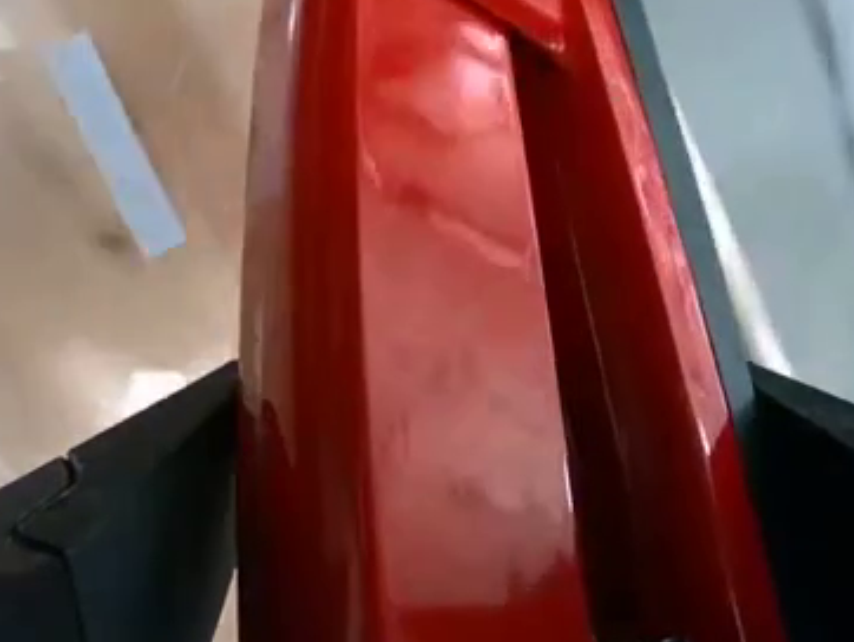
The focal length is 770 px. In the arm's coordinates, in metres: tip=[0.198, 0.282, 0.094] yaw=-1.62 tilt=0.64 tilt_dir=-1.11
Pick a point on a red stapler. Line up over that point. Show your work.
Red stapler: at (470, 282)
Going straight down, the gripper lands at: (264, 329)
Gap right in the image ≈ -0.027 m (measured parallel to the ground, though from here the point appears right of the landing spot)
Gap up in the image ≈ 0.020 m
Image right, in the arm's axes = (cos(yaw), sin(yaw)) = (cos(-1.62), sin(-1.62)) = (-0.049, -0.999)
Image up, in the arm's axes = (-sin(yaw), cos(yaw)) = (0.999, -0.049)
Move = gap right * image right + gap up * image up = -0.027 * (-0.049, -0.999) + 0.020 * (0.999, -0.049) = (0.021, 0.026) m
Target = tip + move = (0.198, 0.282) + (0.021, 0.026) = (0.219, 0.308) m
Distance to move = sqrt(0.021^2 + 0.026^2) = 0.033 m
Lined up before moving (within 0.02 m)? 0.033 >= 0.02, so no
